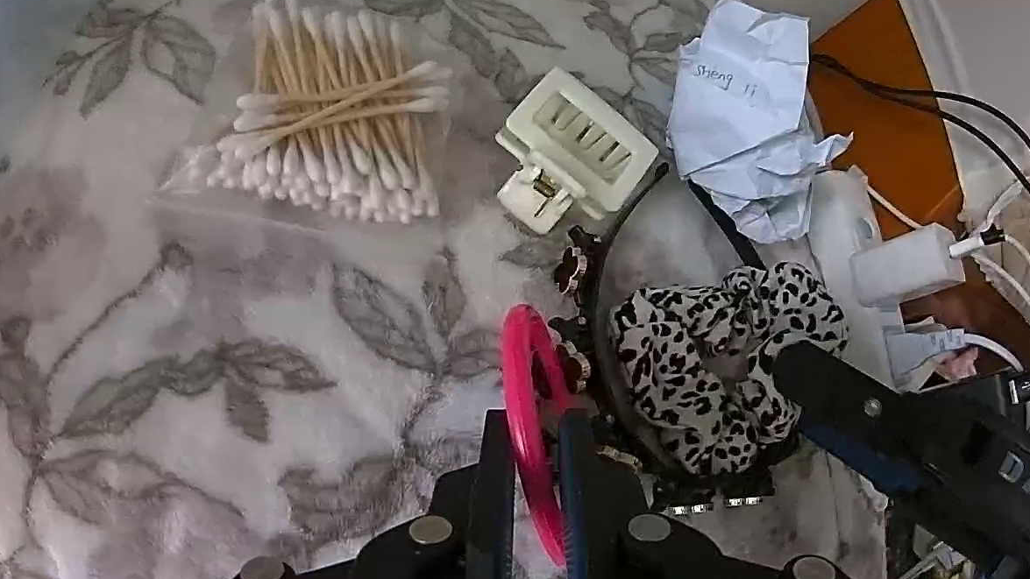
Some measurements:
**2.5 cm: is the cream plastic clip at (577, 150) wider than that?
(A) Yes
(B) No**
A

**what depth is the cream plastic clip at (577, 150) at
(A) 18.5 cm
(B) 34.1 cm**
A

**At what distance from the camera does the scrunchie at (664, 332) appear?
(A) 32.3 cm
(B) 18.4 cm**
B

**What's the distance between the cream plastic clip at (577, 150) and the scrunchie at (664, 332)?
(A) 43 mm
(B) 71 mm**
B

